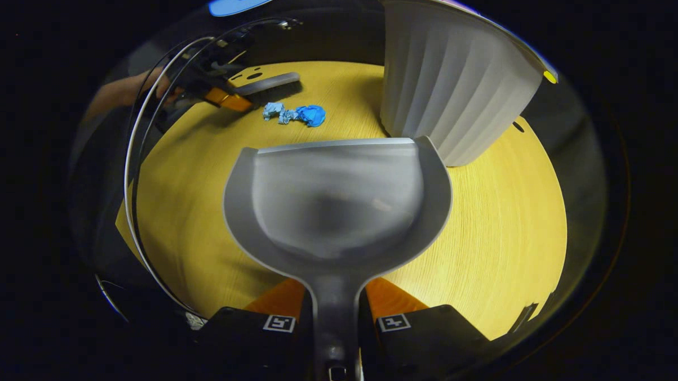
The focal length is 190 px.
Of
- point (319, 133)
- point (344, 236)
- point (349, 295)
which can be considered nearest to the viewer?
point (349, 295)

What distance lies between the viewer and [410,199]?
163 mm

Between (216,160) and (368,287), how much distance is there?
0.281 meters

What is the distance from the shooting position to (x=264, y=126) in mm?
266

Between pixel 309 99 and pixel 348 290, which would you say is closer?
pixel 348 290

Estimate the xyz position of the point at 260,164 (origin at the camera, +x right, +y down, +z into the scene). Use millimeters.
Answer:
(-88, -33, 186)

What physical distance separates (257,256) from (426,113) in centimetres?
21.7

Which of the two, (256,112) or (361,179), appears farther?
(256,112)

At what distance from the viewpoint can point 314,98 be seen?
30.6 cm

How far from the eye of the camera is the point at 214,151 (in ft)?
0.805

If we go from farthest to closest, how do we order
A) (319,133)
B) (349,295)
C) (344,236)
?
(319,133) > (344,236) > (349,295)

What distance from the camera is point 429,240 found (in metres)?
0.116

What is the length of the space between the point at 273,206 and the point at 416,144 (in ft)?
0.553

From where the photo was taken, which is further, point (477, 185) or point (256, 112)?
point (256, 112)

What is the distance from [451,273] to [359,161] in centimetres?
17.1

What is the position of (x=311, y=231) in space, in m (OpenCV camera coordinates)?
(-0.025, 0.042, 0.158)

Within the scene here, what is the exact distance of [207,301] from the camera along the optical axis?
12.9 centimetres

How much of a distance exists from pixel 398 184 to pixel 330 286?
120 mm

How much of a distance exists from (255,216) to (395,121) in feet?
0.685

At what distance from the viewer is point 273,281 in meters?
0.150

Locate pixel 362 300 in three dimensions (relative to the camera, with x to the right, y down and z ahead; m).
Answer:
(0.015, 0.077, 0.091)

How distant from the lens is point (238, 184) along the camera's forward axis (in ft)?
0.521

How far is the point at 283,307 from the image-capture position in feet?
0.264
